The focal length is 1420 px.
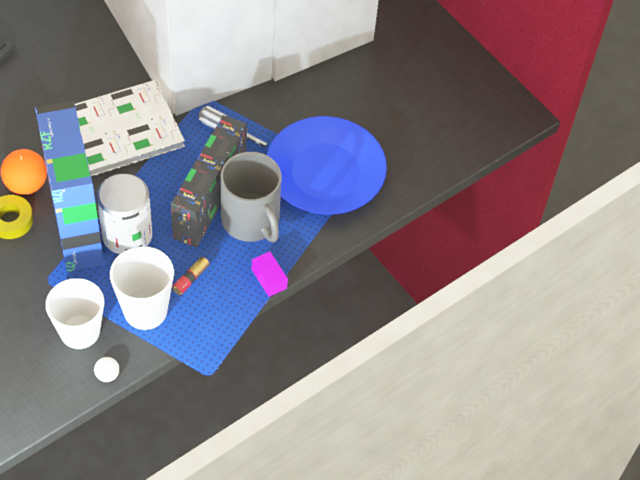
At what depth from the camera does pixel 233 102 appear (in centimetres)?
226.3

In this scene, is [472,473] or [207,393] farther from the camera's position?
[207,393]

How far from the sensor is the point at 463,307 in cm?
145.8

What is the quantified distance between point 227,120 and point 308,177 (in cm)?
15.8

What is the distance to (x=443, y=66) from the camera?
2.327 meters

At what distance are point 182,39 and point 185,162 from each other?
0.653ft

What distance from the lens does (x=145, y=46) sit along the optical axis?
2.234 metres

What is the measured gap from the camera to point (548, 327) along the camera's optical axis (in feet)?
5.595

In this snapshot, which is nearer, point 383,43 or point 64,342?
point 64,342

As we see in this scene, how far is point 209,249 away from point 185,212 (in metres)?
0.091

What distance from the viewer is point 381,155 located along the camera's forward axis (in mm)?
2194

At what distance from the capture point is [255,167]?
6.906 ft

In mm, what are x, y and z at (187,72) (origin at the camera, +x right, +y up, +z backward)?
(-202, 256, -2170)

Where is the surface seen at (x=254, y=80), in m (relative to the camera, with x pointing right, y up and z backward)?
(-0.105, 0.255, -2.273)

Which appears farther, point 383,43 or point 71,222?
point 383,43

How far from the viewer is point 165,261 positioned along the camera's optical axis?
1.980 metres

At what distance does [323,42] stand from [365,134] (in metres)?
0.176

